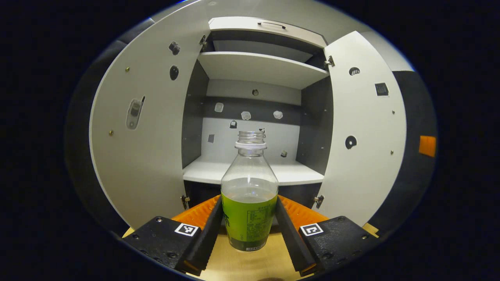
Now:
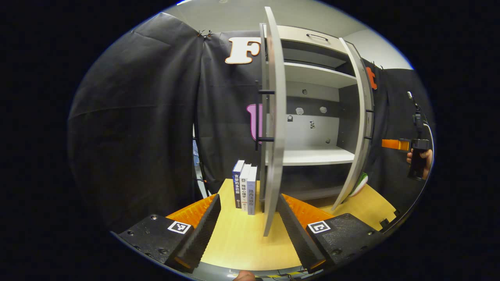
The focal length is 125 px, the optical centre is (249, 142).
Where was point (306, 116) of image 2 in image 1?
[255, 122]
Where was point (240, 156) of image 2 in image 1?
hidden
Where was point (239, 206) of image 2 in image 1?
hidden
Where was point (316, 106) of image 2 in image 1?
[268, 110]
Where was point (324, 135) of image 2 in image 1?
[278, 147]
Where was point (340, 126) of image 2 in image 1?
[300, 135]
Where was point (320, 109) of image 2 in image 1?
[274, 113]
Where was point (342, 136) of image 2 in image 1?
[302, 148]
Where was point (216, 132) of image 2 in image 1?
hidden
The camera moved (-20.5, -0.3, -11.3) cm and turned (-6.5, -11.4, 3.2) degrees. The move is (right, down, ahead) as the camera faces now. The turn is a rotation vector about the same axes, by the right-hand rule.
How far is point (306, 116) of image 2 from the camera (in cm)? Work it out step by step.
Same point in image 1: (255, 122)
Lens distortion: too large to triangulate
Estimated depth ≈ 65.3 cm
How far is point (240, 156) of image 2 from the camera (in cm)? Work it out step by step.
Same point in image 1: hidden, so can't triangulate
Estimated depth ≈ 83.8 cm
